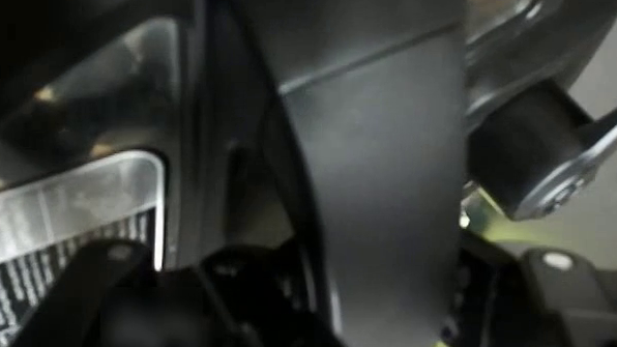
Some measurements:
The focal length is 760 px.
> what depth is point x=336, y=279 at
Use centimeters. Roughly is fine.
Estimated at 12 cm.
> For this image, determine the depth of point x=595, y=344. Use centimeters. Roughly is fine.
Point x=595, y=344 sits about 10 cm away.
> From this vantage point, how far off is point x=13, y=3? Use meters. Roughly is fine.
It's roughly 0.10 m from the lens.
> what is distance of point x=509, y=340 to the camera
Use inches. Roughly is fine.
Looks like 4 in.
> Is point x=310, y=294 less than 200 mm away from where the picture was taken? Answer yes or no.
Yes
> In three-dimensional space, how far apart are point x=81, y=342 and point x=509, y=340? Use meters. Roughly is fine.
They're about 0.06 m apart.
